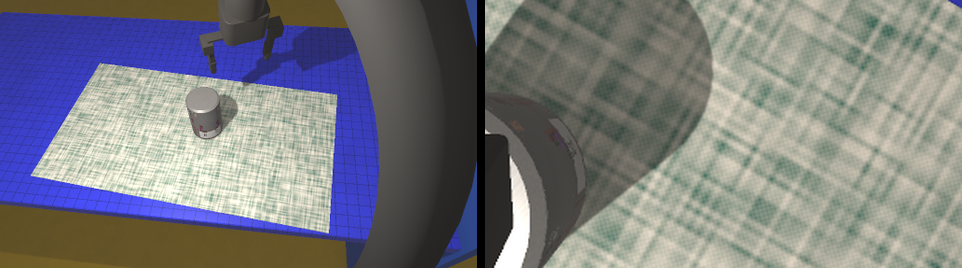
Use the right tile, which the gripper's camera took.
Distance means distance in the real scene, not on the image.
The spot at pixel (519, 170) lies at a distance from the spot at pixel (939, 196) of about 19.3 centimeters.
The spot at pixel (680, 179) and the spot at pixel (917, 109) sit about 10.6 centimeters from each other.
Of the spot at pixel (519, 170) and the spot at pixel (939, 178), the more remote from the camera is the spot at pixel (939, 178).
The spot at pixel (680, 179) lies at roughly 32.4 centimeters from the camera.
From where the picture was taken, the spot at pixel (939, 196) is about 33.2 centimeters away.
Relative to the camera, the spot at pixel (917, 109) sits at a depth of 32.9 centimeters.
